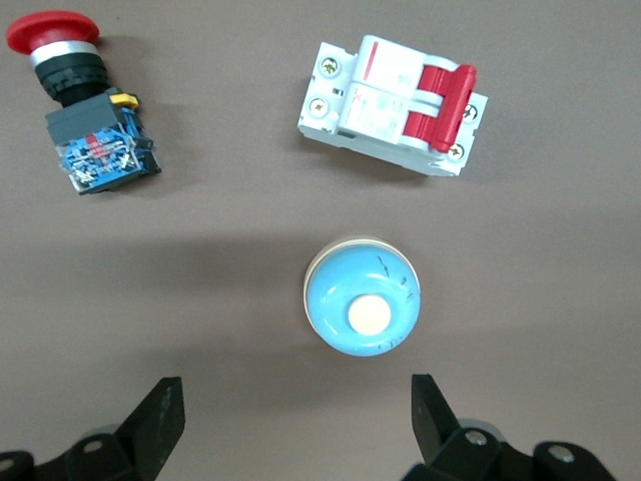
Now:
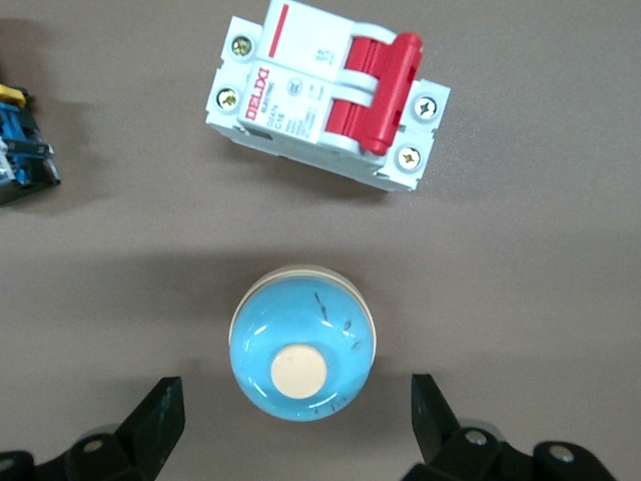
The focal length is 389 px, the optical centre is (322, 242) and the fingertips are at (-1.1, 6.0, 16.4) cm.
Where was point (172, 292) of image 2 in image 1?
[246, 262]
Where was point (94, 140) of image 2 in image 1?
[188, 135]
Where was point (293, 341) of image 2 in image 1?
[364, 292]
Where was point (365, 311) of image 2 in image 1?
[413, 271]
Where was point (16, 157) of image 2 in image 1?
[137, 152]
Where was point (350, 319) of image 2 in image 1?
[405, 276]
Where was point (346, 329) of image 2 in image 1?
[402, 283]
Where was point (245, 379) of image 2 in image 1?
[322, 324]
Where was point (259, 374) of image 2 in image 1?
[336, 318]
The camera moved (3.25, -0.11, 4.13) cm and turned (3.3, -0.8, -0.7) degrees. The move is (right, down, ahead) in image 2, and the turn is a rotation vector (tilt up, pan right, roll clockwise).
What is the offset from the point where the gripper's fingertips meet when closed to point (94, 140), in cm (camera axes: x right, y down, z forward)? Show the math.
Match in image 1: (188, 135)
Lens distortion: small
Without the rotation = (188, 135) rotated by (-3.3, 0.8, 0.7) degrees = (197, 158)
Shift in x = 197 - 94 = 103 px
Pixels from centre = 197 - 322 = -125 px
Depth = (focal length · move right - pixels from centre · move ahead) / shift = (389 · 3.25 - (-125) · 4.13) / 103 = (1264.25 - (-516.25)) / 103 = 1780.5 / 103 = 17.3 cm
Right of the camera ≈ -10.3 cm
Down from the camera ≈ -4.6 cm
From the fingertips = (right, down, depth) - fingertips = (-10.3, -4.6, 17.3) - (-1.1, 6.0, 16.4) = (-9.2, -10.6, 0.9) cm
Would closing now pinch that exact spot? no
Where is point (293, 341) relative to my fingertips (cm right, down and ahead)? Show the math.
Match in image 1: (364, 292)
Lens distortion: small
Without the rotation = (364, 292) rotated by (-3.3, 0.8, 0.7) degrees = (369, 316)
Shift in x = 369 - 293 = 76 px
Pixels from centre = 369 - 322 = 47 px
Depth = (focal length · move right - pixels from centre · move ahead) / shift = (389 · 3.25 - 47 · 4.13) / 76 = (1264.25 - 194.11) / 76 = 1070.14 / 76 = 14.1 cm
Right of the camera = (x - centre x) · depth / focal length = (293 - 322) · 14.1 / 389 = -1.1 cm
Down from the camera = (y - centre y) · depth / focal length = (341 - 242) · 14.1 / 389 = 3.6 cm
From the fingertips = (right, down, depth) - fingertips = (-1.1, 3.6, 14.1) - (-1.1, 6.0, 16.4) = (0.0, -2.4, -2.3) cm
Would closing now pinch that exact spot? no
